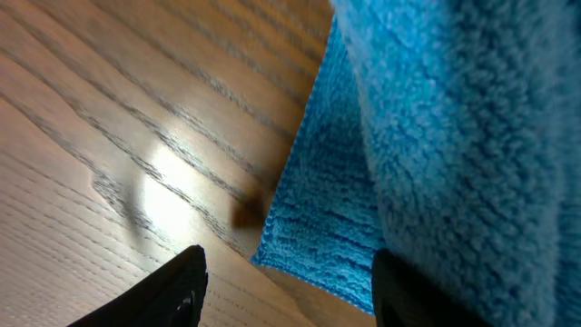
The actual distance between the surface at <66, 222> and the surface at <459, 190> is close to 14.1 cm.
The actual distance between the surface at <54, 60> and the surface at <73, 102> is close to 1.4 cm.
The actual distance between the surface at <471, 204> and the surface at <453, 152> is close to 1.5 cm.
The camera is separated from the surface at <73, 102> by 10.2 cm.
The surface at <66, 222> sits 11.7 cm from the camera.
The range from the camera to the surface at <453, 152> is 7.9 cm.
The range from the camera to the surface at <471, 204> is 7.7 cm.
